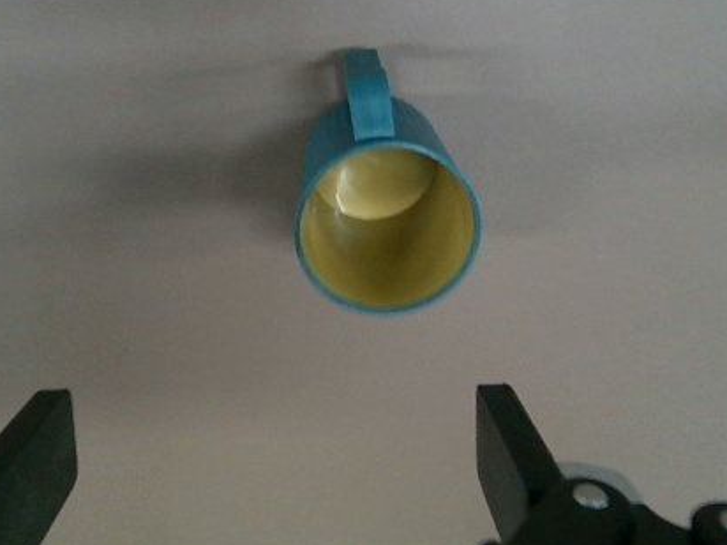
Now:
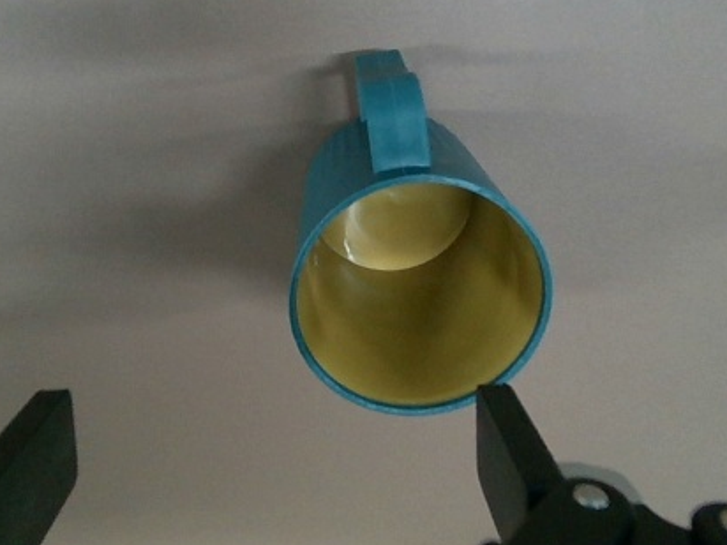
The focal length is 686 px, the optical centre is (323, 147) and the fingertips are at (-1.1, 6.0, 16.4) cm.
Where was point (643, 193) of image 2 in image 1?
[566, 157]
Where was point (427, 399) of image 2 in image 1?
[396, 302]
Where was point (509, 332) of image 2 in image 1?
[453, 257]
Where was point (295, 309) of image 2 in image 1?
[300, 235]
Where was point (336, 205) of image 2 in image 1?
[328, 161]
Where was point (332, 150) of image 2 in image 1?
[326, 123]
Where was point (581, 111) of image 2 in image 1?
[518, 95]
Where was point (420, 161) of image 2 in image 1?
[387, 132]
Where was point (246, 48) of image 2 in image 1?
[260, 45]
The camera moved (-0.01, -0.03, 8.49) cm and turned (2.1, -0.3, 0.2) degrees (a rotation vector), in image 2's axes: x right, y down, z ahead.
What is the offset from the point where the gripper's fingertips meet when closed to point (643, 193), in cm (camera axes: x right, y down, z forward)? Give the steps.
Same point in image 1: (566, 157)
Lens distortion: small
Corrected for the turn = (566, 157) rotated by (-2.1, 0.3, -0.2) degrees = (570, 181)
Parallax in x = 570 − 643 = -73 px
Pixels from centre = 570 − 323 = 247 px
Depth = (focal length × move right − pixels from centre × move ahead) / parallax = (686 × (-0.01) − 247 × 8.49) / (-73) = (-6.86 − 2097.03) / (-73) = -2103.89 / (-73) = 28.8 cm
Right of the camera = (x − centre x) × depth / focal length = (643 − 323) × 28.8 / 686 = 13.4 cm
Down from the camera = (y − centre y) × depth / focal length = (193 − 147) × 28.8 / 686 = 1.9 cm
From the fingertips = (right, down, depth) − fingertips = (13.4, 1.9, 28.8) − (-1.1, 6.0, 16.4) = (14.5, -4.1, 12.4) cm
Would closing now pinch that exact spot? no
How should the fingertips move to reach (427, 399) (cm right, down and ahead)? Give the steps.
Same point in image 1: (396, 302)
Lens distortion: small
Corrected for the turn = (396, 302) rotated by (-2.1, 0.3, -0.2) degrees = (401, 328)
Parallax in y = 328 − 399 = -71 px
Pixels from centre = 328 − 147 = 181 px
Depth = (focal length × move down − pixels from centre × move ahead) / parallax = (686 × (-0.03) − 181 × 8.49) / (-71) = (-20.58 − 1536.69) / (-71) = -1557.27 / (-71) = 21.9 cm
Right of the camera = (x − centre x) × depth / focal length = (427 − 323) × 21.9 / 686 = 3.3 cm
Down from the camera = (y − centre y) × depth / focal length = (399 − 147) × 21.9 / 686 = 8.0 cm
From the fingertips = (right, down, depth) − fingertips = (3.3, 8.0, 21.9) − (-1.1, 6.0, 16.4) = (4.4, 2.0, 5.5) cm
Would closing now pinch that exact spot? no
